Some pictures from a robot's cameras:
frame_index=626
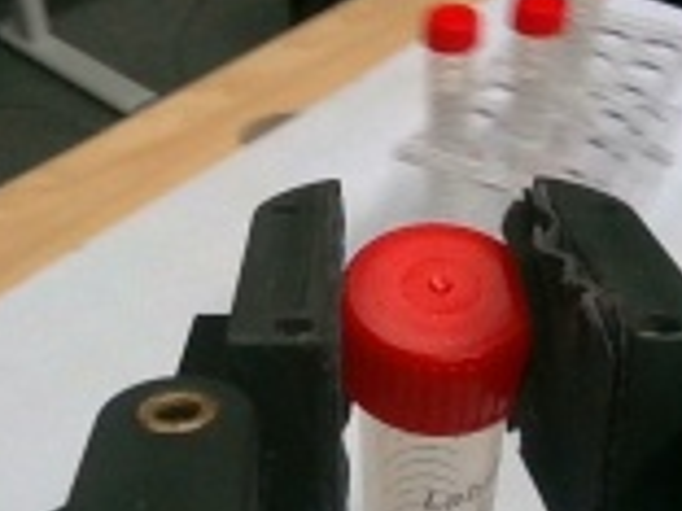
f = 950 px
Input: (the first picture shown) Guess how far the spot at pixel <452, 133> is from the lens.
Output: 36.2 cm
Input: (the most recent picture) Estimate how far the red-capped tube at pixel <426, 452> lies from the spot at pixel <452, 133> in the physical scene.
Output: 27.2 cm
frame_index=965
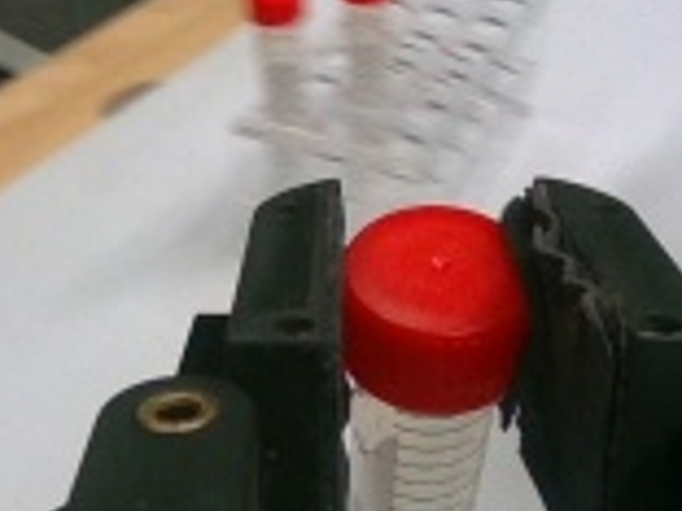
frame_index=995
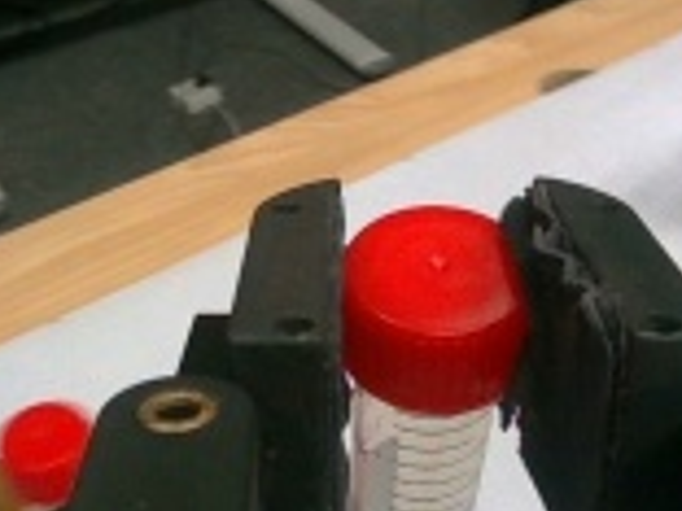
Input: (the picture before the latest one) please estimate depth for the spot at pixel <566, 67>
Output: 51.8 cm
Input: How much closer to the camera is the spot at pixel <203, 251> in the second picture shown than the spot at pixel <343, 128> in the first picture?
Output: 9.7 cm
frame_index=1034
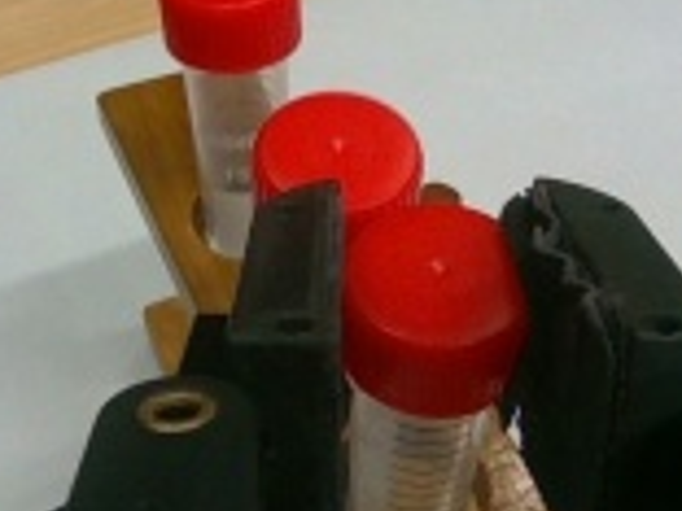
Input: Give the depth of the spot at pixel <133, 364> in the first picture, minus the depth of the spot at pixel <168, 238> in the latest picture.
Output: 21.2 cm
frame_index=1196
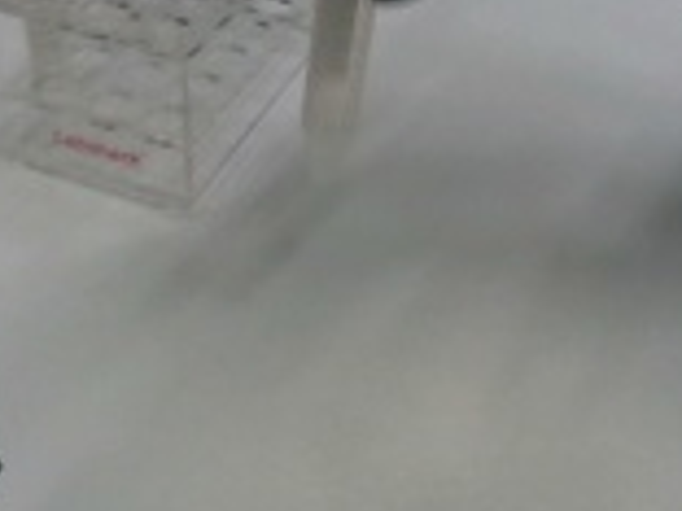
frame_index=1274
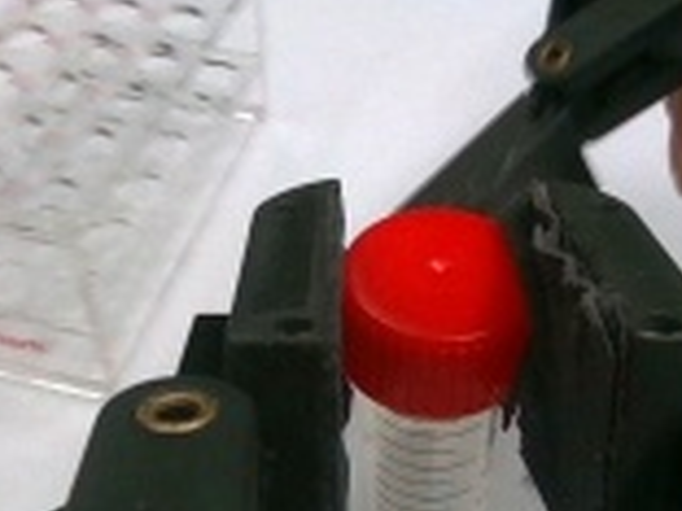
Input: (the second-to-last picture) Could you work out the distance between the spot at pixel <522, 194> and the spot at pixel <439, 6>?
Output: 15.6 cm
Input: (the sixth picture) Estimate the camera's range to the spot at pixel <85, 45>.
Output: 31.9 cm
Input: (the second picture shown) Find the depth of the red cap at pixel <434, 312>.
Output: 8.8 cm
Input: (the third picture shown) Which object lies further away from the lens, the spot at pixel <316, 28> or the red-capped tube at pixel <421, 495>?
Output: the spot at pixel <316, 28>
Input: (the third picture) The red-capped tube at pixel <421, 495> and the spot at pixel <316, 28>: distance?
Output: 180.7 cm
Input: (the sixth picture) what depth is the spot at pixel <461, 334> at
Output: 8.7 cm
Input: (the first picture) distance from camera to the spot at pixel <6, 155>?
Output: 160.4 cm
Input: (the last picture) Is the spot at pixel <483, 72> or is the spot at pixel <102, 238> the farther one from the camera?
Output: the spot at pixel <483, 72>
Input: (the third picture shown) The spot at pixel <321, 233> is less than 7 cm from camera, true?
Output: nope
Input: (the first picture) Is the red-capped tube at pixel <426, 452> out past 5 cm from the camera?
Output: yep
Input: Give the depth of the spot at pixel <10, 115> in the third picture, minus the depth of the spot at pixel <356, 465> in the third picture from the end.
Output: 159.8 cm
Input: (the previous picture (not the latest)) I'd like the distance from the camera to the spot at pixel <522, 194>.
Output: 39.0 cm
